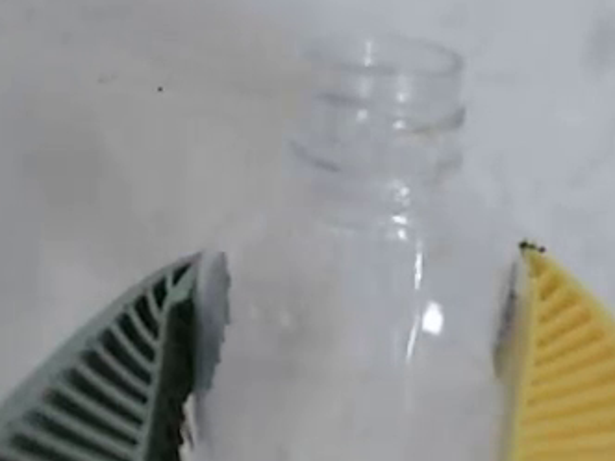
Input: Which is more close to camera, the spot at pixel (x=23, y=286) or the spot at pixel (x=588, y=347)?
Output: The spot at pixel (x=588, y=347)
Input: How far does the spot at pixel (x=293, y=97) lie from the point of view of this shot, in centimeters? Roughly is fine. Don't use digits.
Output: Seventeen centimetres
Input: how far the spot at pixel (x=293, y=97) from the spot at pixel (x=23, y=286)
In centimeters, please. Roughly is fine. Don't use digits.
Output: Seven centimetres
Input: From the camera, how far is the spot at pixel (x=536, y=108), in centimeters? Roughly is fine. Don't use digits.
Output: Seventeen centimetres
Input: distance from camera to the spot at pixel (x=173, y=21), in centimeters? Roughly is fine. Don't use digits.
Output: Seventeen centimetres
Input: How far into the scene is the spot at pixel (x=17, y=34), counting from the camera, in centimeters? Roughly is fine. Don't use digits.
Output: Seventeen centimetres
